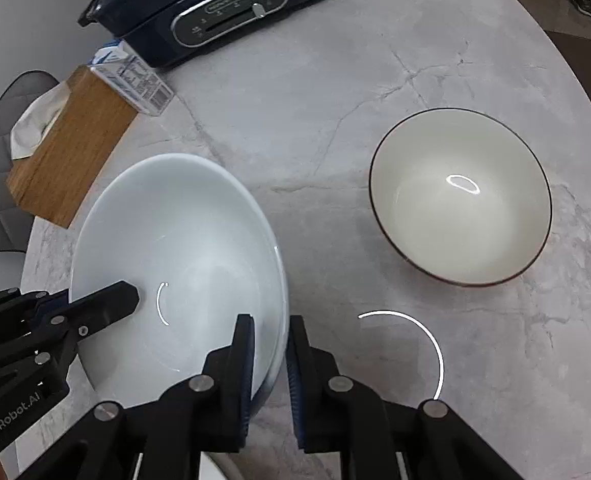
> i need the depth for the point at (311, 303)
(A) 45.6 cm
(B) 22.2 cm
(C) 93.4 cm
B
> Which one is deeper in the image, the point at (218, 31) or the point at (425, 220)?
(A) the point at (425, 220)
(B) the point at (218, 31)
B
> Please estimate how far the point at (478, 221) lies from the point at (425, 220).
(A) 2.4 cm
(B) 4.2 cm
B
> Is it the point at (320, 404) or the point at (478, 221) that's closer to the camera?
(A) the point at (478, 221)
(B) the point at (320, 404)
B
> Estimate, in the real 3D scene, the distance from the point at (218, 31) to the point at (320, 404).
(A) 6.1 cm
(B) 40.7 cm
(C) 11.4 cm
(D) 21.6 cm
B
> Camera-wise, the point at (450, 169) or the point at (483, 337), which is closer?
(A) the point at (450, 169)
(B) the point at (483, 337)
B
> Between the point at (483, 337) and the point at (311, 303), how far is it?
(A) 2.6 cm
(B) 7.5 cm
(C) 4.4 cm
(D) 12.7 cm
D
